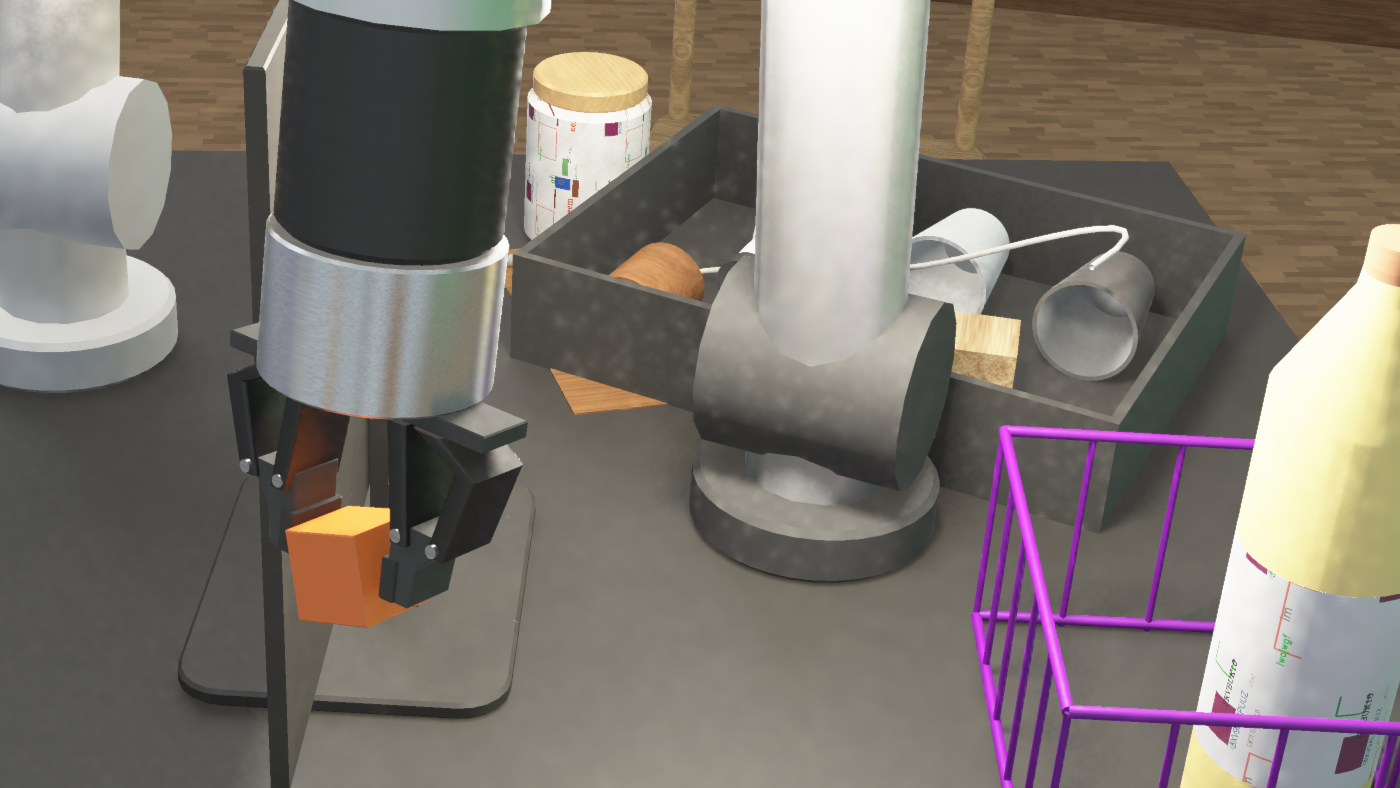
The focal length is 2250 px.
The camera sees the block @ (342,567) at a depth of 0.73 metres.
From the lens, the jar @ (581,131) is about 1.54 metres away.
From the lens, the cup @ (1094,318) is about 1.53 metres away.
